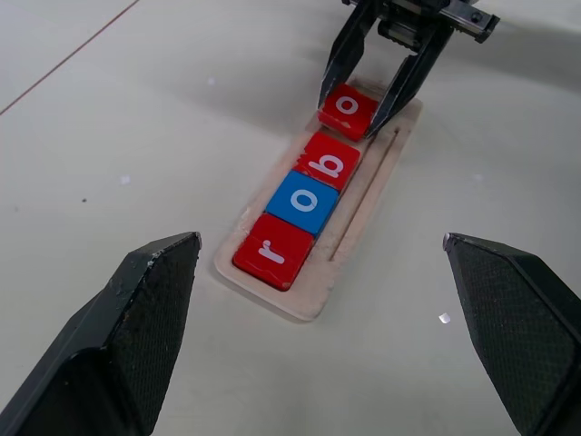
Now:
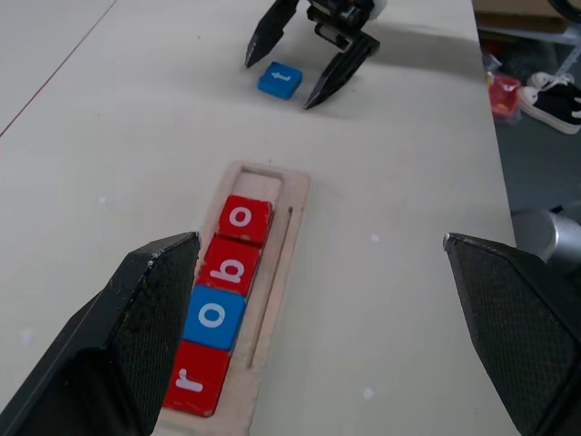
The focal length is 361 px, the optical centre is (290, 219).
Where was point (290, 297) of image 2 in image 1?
[381, 209]
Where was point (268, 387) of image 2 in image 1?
[344, 283]
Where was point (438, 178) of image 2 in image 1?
[560, 137]
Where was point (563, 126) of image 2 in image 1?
out of view
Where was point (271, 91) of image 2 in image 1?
hidden
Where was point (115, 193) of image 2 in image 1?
[226, 76]
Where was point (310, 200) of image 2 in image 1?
[418, 126]
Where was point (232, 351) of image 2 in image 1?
[317, 239]
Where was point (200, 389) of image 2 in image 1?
[281, 261]
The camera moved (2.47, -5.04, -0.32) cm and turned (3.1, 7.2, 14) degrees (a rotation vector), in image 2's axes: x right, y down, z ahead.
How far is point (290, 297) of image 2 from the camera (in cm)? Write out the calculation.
In image 1: (381, 209)
Lens distortion: small
Without the rotation = (381, 209) rotated by (-3.1, -7.2, -14) degrees = (332, 213)
Disparity in y = 213 - 297 = -84 px
Pixels from centre = 213 - 219 = -6 px
Depth = (focal length · move down - pixels from centre · move ahead) / disparity = (361 · (-5.04) - (-6) · (-0.32)) / (-84) = (-1819.44 - 1.92) / (-84) = -1821.36 / (-84) = 21.7 cm
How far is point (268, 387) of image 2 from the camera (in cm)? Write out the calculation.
In image 1: (344, 283)
Lens distortion: small
Without the rotation = (344, 283) rotated by (-3.1, -7.2, -14) degrees = (315, 293)
Disparity in y = 293 - 387 = -94 px
Pixels from centre = 293 - 219 = 74 px
Depth = (focal length · move down - pixels from centre · move ahead) / disparity = (361 · (-5.04) - 74 · (-0.32)) / (-94) = (-1819.44 - (-23.68)) / (-94) = -1795.76 / (-94) = 19.1 cm
